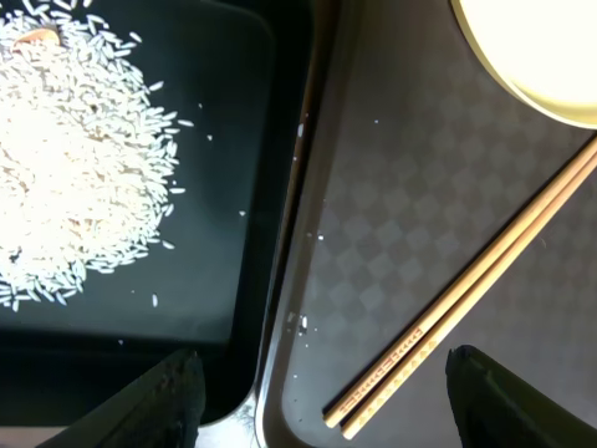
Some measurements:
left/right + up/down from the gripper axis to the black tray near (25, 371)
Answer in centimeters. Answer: 12.7 cm left; 6.0 cm down
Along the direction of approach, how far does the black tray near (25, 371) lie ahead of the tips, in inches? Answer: 2.2 in
